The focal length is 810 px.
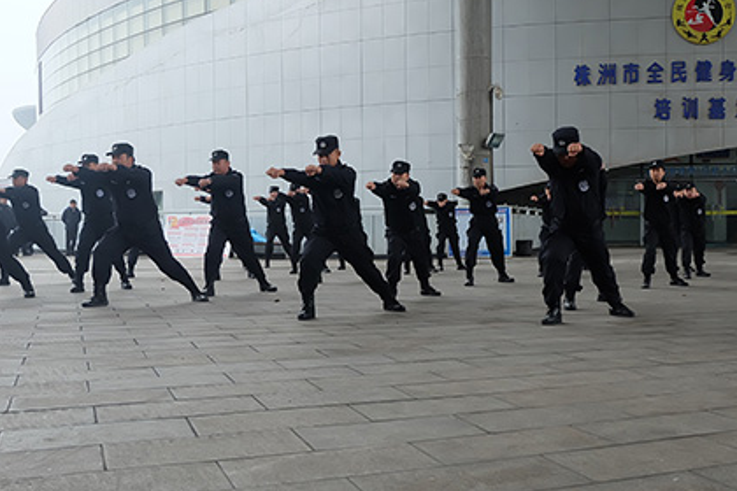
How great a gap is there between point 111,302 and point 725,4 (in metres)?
22.4

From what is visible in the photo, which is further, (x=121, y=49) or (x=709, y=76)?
(x=121, y=49)

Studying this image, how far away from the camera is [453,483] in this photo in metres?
3.03

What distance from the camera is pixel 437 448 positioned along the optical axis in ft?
11.5

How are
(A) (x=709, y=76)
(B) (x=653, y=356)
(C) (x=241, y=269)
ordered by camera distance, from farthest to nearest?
(A) (x=709, y=76)
(C) (x=241, y=269)
(B) (x=653, y=356)

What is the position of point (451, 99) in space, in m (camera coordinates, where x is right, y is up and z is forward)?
(2.67, 4.74, 26.63)

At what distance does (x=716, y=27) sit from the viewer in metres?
25.7

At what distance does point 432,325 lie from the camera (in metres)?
7.83

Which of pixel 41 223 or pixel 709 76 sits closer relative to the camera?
pixel 41 223

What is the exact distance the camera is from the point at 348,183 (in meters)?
8.65

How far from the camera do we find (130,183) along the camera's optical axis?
9.85 meters

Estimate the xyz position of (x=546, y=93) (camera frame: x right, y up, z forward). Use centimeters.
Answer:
(562, 481, 2634)

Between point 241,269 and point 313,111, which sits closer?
point 241,269

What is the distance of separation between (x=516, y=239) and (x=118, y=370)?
61.2ft

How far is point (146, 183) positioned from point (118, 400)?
602 cm

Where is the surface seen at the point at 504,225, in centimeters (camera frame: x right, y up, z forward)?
(357, 53, 2178)

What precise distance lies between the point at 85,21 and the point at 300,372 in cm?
3716

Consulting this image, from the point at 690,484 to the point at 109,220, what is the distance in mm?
10133

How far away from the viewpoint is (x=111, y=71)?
3397 cm

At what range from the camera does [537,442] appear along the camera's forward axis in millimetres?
3599

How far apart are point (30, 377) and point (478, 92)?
1964cm

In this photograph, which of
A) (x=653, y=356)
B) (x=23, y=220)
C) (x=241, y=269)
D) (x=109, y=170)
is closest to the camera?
(x=653, y=356)

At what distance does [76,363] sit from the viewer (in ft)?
18.4
